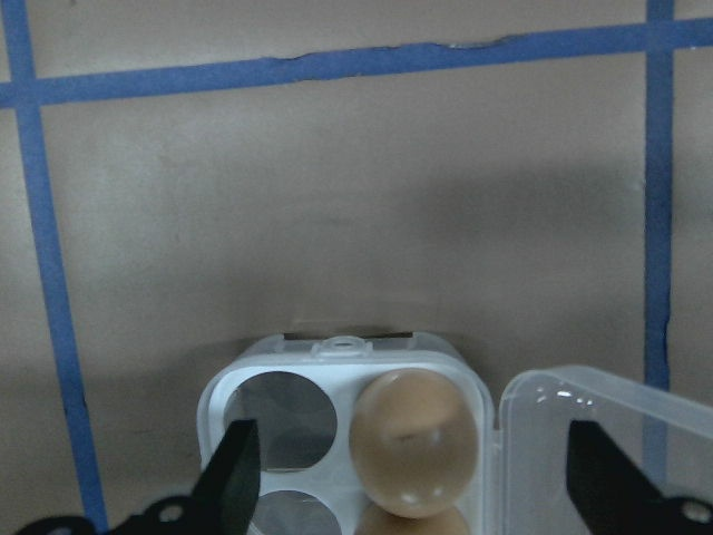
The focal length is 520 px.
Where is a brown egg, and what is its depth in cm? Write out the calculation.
Location: (412, 434)
Edge pixels: (350, 443), (477, 443)
Size in the image = 477 - 350 = 127 px
Real size ≈ 4.1 cm
Distance from the camera = focal length × real size / size in the image = 520 × 4.1 / 127 = 16.8 cm
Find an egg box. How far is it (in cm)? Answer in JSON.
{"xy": [301, 387], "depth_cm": 20.8}
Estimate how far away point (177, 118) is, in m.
0.20
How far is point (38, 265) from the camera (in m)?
0.21
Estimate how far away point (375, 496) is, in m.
0.16
